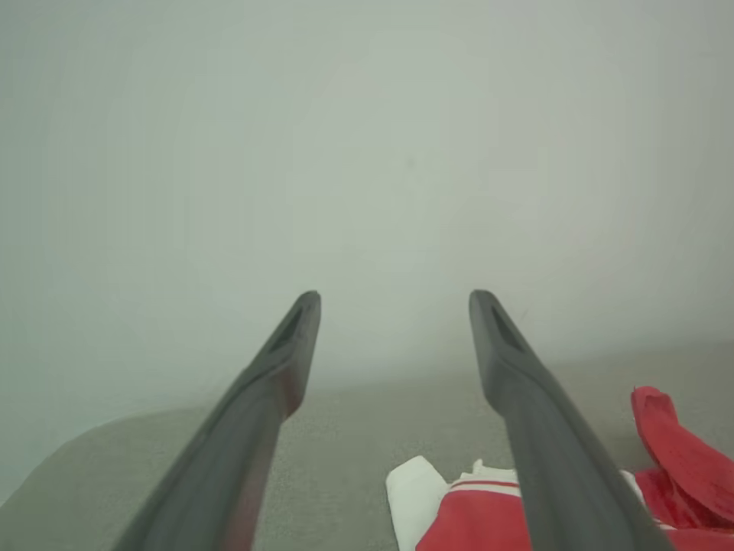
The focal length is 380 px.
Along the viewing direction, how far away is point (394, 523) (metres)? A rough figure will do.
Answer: 0.26 metres or so.
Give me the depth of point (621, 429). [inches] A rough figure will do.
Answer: It's 13 inches away.
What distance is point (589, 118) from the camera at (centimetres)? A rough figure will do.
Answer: The camera is 48 centimetres from point (589, 118).
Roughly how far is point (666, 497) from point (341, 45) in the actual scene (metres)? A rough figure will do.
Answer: Approximately 0.54 metres.
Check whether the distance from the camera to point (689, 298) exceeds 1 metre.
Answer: no
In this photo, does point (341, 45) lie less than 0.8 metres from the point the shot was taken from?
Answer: yes
